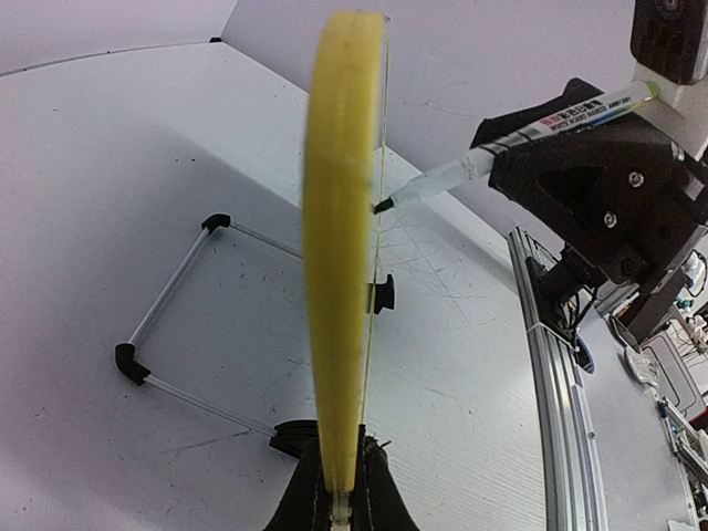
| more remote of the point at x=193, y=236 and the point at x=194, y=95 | The point at x=194, y=95 |
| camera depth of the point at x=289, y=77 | 721mm |
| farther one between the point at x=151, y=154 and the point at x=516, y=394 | The point at x=516, y=394 |
